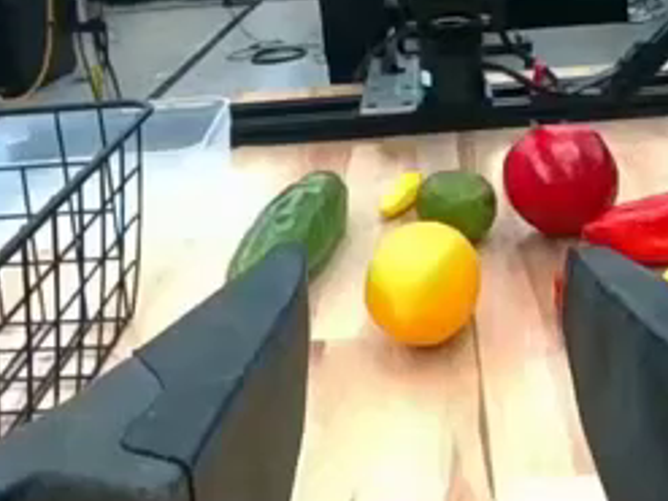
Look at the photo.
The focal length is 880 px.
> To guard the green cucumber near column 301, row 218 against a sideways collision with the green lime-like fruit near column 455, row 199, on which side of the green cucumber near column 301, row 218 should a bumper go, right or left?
Right
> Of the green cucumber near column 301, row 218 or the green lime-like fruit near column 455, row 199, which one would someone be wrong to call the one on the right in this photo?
The green cucumber
